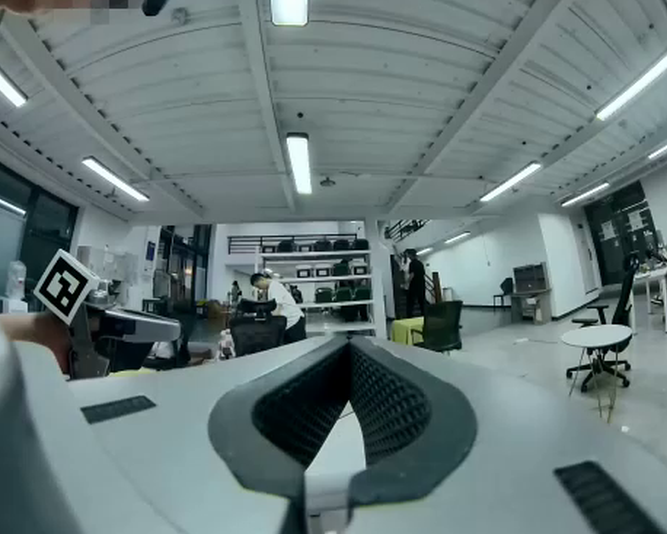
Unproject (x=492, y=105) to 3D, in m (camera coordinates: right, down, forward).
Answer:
(1.712, -1.680, 1.608)

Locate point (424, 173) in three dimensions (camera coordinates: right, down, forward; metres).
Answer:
(1.302, -1.310, 2.791)

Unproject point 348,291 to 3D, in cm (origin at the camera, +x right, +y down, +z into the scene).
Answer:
(25.8, 42.7, 378.1)

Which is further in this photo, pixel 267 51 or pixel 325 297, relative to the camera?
pixel 325 297

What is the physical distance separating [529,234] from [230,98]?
6.135 meters

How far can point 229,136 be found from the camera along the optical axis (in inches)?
84.17

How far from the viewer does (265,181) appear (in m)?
3.242

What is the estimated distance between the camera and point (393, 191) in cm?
378.8

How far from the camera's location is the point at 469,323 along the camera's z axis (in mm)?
4966

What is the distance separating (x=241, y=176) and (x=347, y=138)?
5.726 ft

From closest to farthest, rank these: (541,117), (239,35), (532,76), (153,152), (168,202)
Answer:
1. (239,35)
2. (532,76)
3. (541,117)
4. (153,152)
5. (168,202)

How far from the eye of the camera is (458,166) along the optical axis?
9.472 ft

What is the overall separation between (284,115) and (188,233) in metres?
4.841

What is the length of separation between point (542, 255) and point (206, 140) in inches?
256.79

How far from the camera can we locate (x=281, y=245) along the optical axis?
3.874m

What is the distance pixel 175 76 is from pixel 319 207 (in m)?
3.246

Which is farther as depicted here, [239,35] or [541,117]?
[541,117]

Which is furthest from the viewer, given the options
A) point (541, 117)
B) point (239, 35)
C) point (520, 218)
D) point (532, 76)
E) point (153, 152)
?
point (520, 218)

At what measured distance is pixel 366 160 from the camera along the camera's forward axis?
280.8cm

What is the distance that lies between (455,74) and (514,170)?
2647 mm

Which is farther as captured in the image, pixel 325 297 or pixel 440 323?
pixel 325 297

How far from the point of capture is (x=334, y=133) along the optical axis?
2222 millimetres

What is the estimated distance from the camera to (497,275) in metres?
5.066
